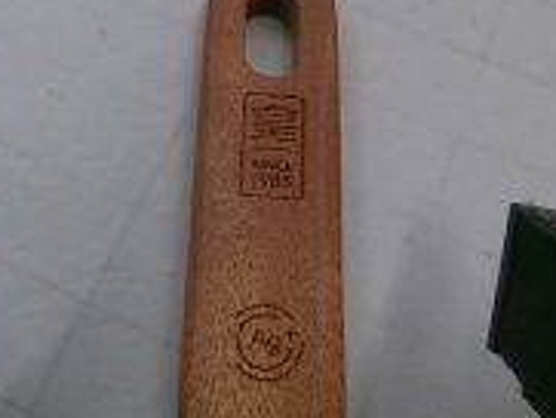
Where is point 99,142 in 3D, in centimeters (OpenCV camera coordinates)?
(-3.3, -1.2, 11.9)

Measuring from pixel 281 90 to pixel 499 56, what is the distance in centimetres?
4.9

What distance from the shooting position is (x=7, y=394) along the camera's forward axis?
0.100 meters

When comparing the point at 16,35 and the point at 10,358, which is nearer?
the point at 10,358

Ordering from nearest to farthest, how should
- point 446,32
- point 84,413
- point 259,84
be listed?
point 84,413 → point 259,84 → point 446,32

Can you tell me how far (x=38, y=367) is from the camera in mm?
102

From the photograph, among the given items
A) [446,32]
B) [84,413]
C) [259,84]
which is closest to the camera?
[84,413]

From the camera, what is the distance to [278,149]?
0.118 metres

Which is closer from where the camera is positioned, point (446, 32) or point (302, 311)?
point (302, 311)

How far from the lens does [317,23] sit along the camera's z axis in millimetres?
130

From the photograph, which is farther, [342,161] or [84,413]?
[342,161]

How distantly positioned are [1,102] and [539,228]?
92 mm

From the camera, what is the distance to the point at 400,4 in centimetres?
14.4

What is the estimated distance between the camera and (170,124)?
12.3 cm

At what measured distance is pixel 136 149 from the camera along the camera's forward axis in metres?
0.120

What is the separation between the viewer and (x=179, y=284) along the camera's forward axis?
0.112 meters

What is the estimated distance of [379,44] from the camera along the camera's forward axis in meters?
0.139

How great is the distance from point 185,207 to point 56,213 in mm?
23

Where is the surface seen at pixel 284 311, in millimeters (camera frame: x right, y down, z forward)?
(1, 16, 107)

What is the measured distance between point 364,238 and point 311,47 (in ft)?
0.121

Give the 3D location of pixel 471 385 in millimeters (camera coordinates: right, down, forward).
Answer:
(31, 29, 115)
